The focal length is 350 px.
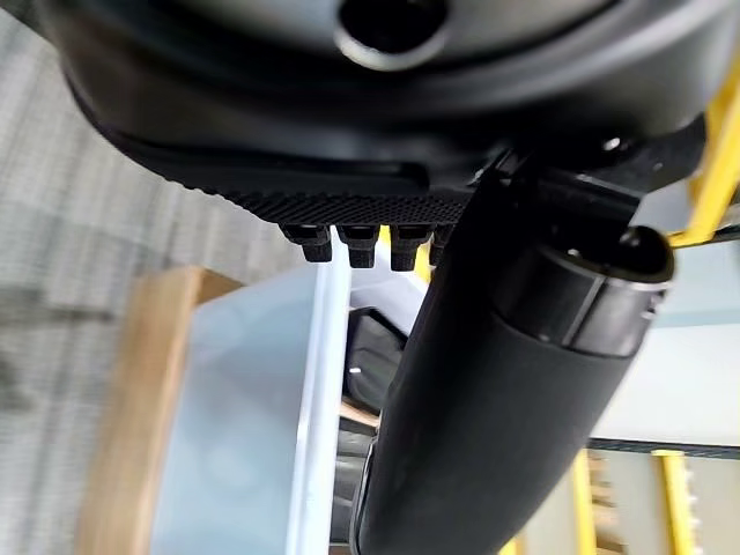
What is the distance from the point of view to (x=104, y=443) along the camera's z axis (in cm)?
50.7

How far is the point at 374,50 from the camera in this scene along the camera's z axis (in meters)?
0.05

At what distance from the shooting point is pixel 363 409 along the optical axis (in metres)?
0.44

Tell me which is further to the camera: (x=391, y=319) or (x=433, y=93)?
(x=391, y=319)

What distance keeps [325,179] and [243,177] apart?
0.049 feet

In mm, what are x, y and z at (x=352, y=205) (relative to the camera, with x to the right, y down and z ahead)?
(-10, -24, 95)

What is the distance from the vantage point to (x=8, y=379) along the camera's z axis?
0.47 metres

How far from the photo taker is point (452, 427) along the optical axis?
0.203 ft

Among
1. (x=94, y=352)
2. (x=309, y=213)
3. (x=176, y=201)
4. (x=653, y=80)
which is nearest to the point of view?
(x=653, y=80)

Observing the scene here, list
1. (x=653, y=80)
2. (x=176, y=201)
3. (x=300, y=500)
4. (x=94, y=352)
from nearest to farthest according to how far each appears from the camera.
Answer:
1. (x=653, y=80)
2. (x=300, y=500)
3. (x=94, y=352)
4. (x=176, y=201)

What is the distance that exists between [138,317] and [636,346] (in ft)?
2.25

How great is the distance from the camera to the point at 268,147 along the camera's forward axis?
57mm

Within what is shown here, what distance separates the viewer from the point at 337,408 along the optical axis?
12.37 inches

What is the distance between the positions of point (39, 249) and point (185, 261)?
21.6 cm

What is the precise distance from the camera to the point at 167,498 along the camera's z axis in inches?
16.80

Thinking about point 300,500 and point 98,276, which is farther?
point 98,276

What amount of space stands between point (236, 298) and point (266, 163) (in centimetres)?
45.5

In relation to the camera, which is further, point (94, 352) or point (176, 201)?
point (176, 201)

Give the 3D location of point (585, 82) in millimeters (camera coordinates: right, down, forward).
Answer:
(26, -28, 46)

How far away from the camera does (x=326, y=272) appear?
354mm

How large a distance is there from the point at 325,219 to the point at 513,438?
0.261ft

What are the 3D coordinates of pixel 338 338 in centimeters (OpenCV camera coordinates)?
(-4.8, 4.2, 33.0)

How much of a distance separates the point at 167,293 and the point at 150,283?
0.06 metres
